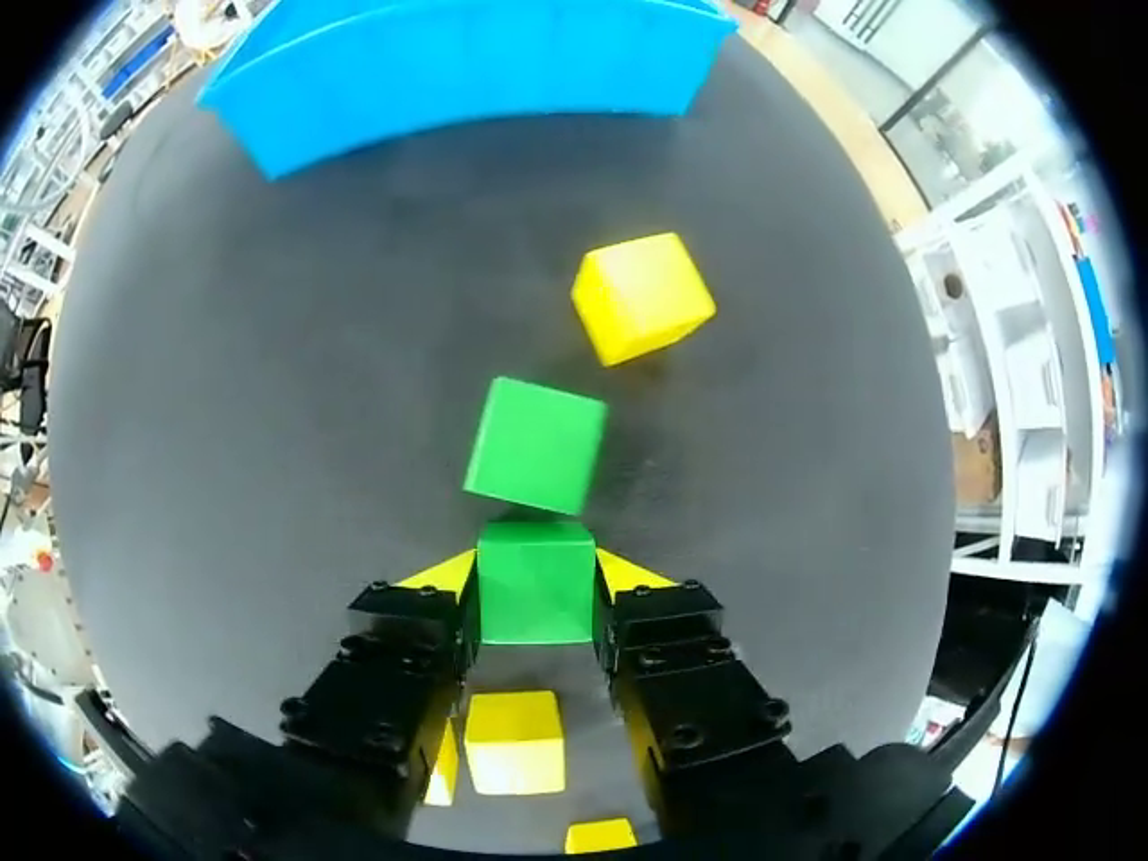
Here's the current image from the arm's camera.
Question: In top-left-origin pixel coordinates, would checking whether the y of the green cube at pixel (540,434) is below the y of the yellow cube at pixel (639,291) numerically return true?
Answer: No

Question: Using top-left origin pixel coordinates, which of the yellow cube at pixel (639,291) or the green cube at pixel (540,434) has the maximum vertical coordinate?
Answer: The green cube

